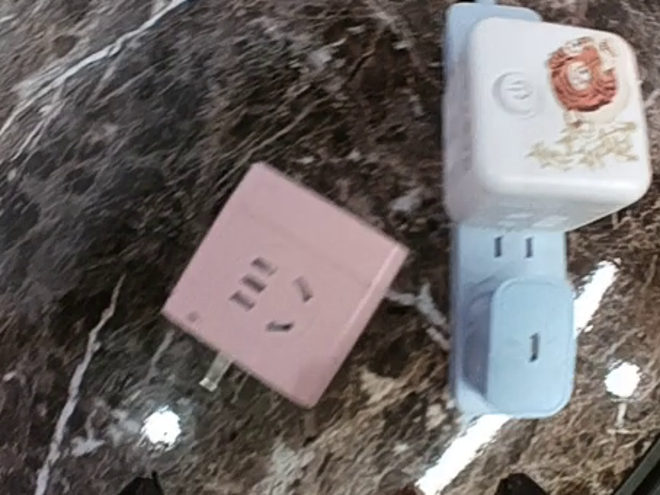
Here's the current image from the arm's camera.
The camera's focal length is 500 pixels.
Treating the image as a 2D array with row 0 at the bottom, is the white cube adapter in a higher-numbered row than the pink cube plug?
A: yes
B: no
A
From the camera's view, which side of the pink cube plug faces away from the blue power strip, left or right, so a sideways reach there won't hit the blue power strip?
A: right
B: left
B
Which side edge of the image is the white cube adapter not close to, right or left?
A: right
B: left
B
Which way would a fan aimed from the white cube adapter at the pink cube plug push the air, left or right as seen by the camera?
A: right
B: left
B
Looking at this photo's reflection in a mirror, which side of the picture is the blue power strip on, right or left?
A: left
B: right
A
